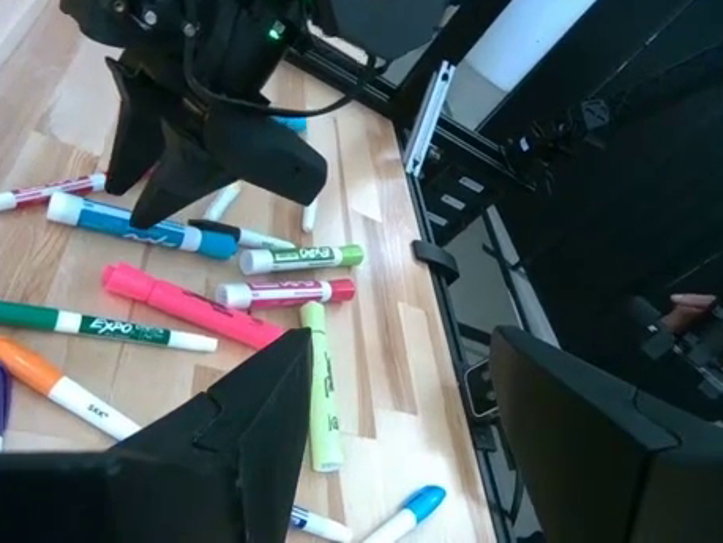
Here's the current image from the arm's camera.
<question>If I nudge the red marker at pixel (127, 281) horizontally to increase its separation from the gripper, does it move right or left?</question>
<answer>Left.</answer>
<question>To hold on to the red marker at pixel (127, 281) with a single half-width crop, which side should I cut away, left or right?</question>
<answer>Right.</answer>
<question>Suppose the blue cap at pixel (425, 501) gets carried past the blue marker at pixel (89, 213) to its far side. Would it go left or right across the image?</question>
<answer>Left.</answer>
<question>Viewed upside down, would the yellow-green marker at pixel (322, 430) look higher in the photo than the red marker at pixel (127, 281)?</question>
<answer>Yes.</answer>
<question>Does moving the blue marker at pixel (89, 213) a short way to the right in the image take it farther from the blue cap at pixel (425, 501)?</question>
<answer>No.</answer>
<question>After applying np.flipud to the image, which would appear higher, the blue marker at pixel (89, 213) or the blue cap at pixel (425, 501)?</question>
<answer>The blue cap.</answer>
